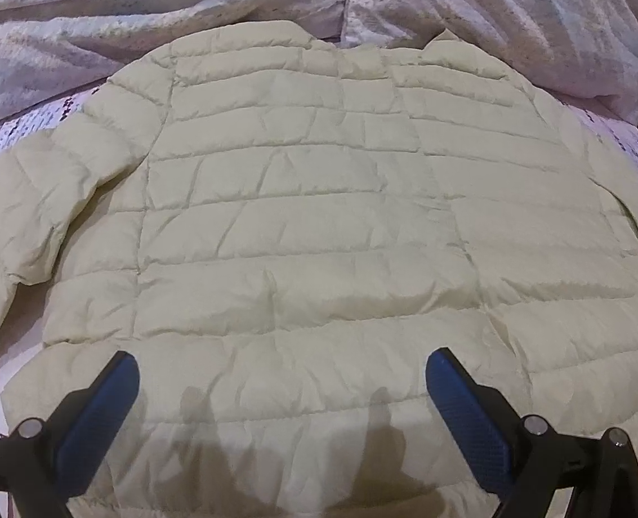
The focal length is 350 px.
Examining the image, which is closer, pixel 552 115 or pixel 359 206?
pixel 359 206

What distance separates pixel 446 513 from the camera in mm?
123

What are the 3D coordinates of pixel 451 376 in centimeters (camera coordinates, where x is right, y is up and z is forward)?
(4.2, -3.7, 9.9)

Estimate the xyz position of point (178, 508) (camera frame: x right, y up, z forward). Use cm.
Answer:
(-6.1, -11.6, 12.0)

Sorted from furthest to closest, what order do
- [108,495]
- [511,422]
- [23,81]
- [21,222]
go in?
[23,81] → [21,222] → [108,495] → [511,422]

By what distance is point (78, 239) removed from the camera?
7.32 inches

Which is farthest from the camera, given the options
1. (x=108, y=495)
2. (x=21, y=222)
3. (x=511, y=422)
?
(x=21, y=222)

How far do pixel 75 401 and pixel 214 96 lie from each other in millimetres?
259

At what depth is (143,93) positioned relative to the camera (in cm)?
25.9

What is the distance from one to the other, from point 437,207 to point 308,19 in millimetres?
285

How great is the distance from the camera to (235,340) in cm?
16.2

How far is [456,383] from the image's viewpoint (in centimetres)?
9.6

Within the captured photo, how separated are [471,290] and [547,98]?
344 mm

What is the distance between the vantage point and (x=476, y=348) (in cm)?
16.1

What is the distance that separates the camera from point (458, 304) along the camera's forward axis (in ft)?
0.603

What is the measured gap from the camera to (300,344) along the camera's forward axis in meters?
0.164

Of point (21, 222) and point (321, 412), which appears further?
point (21, 222)

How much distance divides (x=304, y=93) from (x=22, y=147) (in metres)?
0.262

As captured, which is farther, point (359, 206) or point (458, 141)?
point (458, 141)

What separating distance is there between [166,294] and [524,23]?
477 millimetres

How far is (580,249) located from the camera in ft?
0.705

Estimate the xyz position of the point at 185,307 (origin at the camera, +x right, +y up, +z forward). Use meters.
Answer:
(-0.069, -0.026, 0.170)

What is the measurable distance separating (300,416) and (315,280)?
0.234 feet
